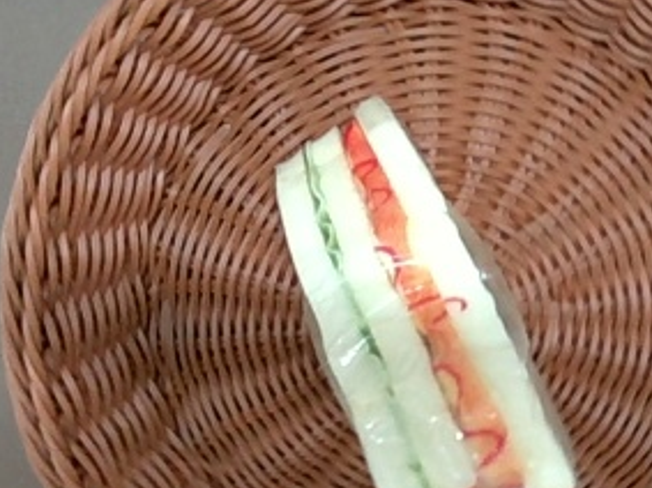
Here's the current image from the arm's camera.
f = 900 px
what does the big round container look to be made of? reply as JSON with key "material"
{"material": "woven wicker"}
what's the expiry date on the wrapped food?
Can't tell from the photo
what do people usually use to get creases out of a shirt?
An iron
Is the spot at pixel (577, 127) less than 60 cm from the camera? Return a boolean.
true
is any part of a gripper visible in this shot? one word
No
